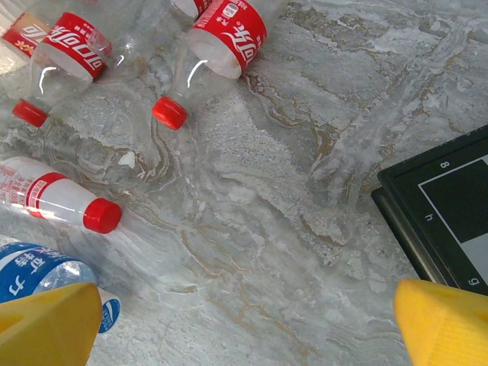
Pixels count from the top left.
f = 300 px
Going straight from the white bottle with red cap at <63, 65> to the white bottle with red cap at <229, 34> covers 19.9 cm.
